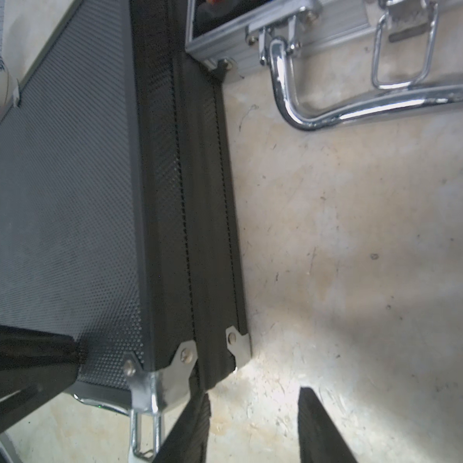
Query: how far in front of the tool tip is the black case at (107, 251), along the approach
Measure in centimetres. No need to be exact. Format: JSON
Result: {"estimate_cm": 4}
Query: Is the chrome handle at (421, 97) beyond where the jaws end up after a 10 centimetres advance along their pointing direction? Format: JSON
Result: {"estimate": false}
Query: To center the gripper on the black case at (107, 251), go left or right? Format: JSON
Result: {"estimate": "left"}
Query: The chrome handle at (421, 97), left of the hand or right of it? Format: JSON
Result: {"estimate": "right"}
